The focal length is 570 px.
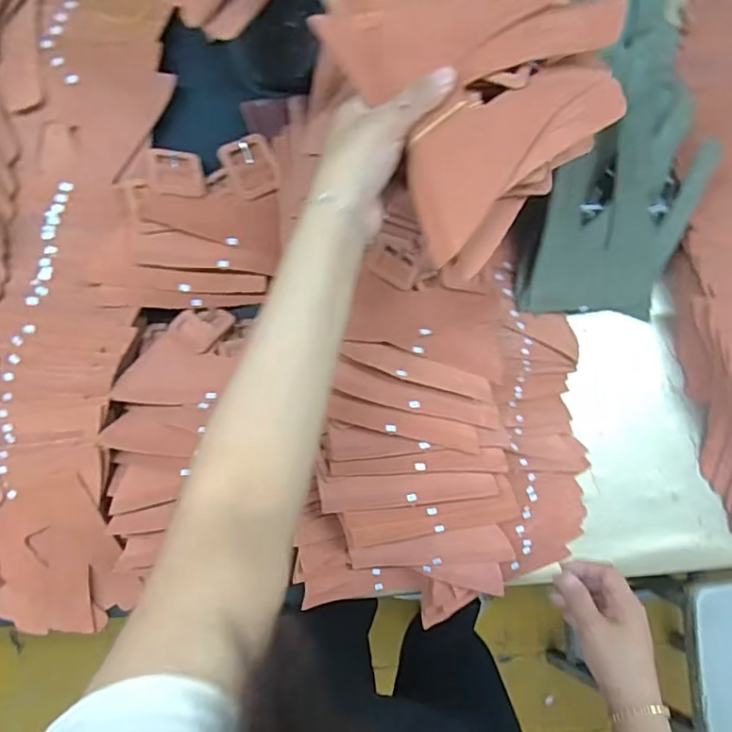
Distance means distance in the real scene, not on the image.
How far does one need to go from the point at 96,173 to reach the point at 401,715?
0.555 meters

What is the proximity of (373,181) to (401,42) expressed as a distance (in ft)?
0.327

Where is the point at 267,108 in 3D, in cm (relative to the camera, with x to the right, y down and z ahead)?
(-9.3, -23.5, 58.0)

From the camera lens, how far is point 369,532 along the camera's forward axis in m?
0.514

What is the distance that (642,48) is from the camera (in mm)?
568

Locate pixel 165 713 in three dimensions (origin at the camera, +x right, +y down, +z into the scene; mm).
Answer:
(-72, 125, 190)

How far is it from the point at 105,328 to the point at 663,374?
569 mm

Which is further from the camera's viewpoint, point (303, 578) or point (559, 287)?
point (559, 287)

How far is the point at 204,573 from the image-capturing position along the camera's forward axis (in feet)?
0.876

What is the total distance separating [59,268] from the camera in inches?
20.57

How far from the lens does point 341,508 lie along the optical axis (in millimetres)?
501

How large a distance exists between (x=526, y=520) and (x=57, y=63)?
0.608m

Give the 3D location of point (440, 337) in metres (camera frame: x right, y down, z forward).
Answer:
(0.066, -0.021, 0.517)

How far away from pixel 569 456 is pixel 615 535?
10.7cm

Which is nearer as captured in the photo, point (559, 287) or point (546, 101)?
point (546, 101)

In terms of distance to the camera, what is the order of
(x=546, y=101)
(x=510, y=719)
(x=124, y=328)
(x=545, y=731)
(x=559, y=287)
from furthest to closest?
(x=545, y=731), (x=510, y=719), (x=559, y=287), (x=124, y=328), (x=546, y=101)

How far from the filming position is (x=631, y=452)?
615 mm

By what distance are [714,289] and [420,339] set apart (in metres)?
0.315

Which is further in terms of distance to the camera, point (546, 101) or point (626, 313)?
point (626, 313)

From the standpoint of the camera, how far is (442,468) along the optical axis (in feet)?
1.620

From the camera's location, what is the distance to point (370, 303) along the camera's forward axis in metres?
0.523

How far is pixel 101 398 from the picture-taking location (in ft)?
1.614

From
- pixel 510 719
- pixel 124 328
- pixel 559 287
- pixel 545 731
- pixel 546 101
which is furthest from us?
pixel 545 731
